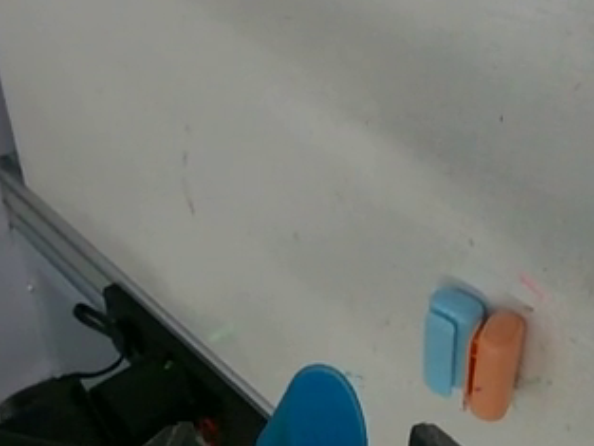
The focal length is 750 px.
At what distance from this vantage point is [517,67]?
0.803 ft

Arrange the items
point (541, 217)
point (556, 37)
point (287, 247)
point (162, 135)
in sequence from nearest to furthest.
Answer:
1. point (556, 37)
2. point (541, 217)
3. point (287, 247)
4. point (162, 135)

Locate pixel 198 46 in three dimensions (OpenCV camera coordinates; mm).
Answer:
(-49, -88, 381)

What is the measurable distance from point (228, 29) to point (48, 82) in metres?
0.241

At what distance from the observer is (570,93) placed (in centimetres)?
23.4

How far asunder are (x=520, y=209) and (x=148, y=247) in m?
0.322

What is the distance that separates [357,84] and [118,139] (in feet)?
0.774

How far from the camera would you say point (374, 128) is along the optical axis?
306 mm

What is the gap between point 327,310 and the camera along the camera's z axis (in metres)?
0.388

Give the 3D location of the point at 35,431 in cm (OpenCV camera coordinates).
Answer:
(-16.3, 13.0, 45.9)

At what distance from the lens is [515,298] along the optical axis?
0.285m

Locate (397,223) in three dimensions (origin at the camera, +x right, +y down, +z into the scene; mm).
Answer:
(43, 0, 318)

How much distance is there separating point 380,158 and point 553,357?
105mm

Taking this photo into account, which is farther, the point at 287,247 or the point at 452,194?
the point at 287,247

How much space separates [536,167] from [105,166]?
0.349 meters

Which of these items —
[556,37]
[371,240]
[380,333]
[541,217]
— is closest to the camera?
[556,37]

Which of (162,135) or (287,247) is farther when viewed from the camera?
(162,135)

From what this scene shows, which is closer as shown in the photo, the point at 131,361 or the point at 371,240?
the point at 371,240

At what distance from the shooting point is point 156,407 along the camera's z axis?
509 millimetres

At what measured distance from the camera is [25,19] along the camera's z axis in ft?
1.746

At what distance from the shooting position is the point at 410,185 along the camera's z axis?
0.304m

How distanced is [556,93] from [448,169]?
58 millimetres

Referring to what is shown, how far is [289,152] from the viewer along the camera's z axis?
1.173 feet
